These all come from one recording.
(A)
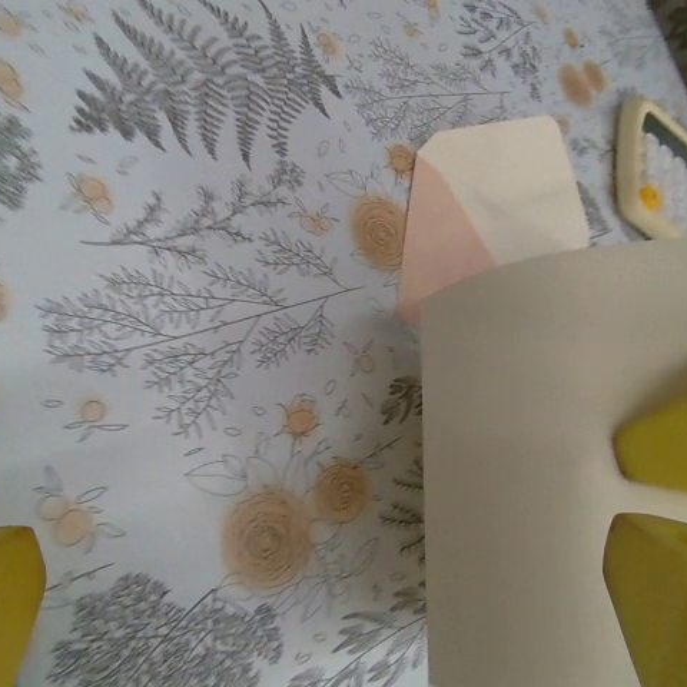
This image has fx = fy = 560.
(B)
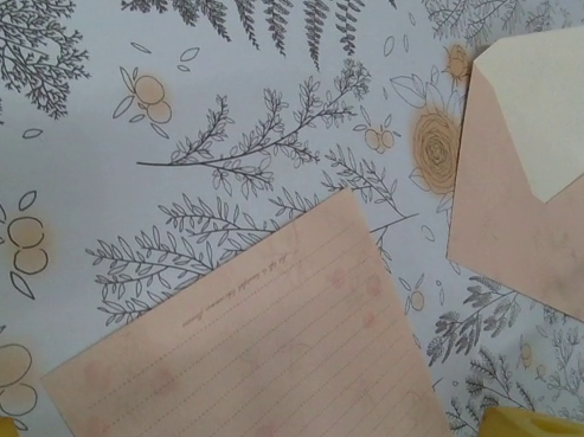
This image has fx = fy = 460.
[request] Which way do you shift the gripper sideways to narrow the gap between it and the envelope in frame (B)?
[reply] right
